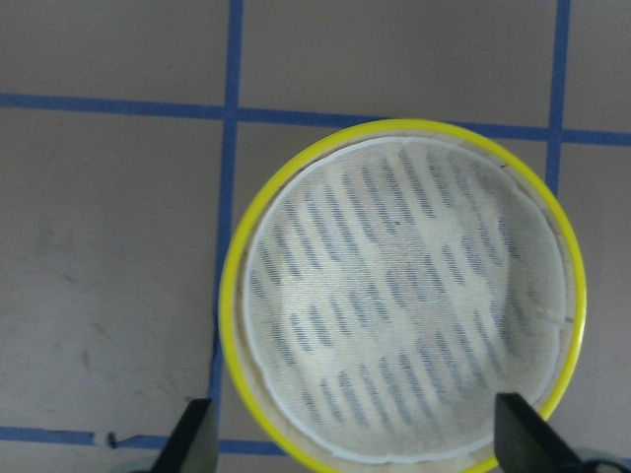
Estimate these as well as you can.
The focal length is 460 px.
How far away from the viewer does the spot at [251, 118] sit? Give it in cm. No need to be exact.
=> 33 cm
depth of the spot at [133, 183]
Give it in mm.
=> 325 mm
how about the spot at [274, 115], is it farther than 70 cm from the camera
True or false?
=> False
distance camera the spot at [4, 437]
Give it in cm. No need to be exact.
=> 33 cm
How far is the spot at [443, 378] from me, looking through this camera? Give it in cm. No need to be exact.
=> 33 cm
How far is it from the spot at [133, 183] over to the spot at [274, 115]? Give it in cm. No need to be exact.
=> 11 cm
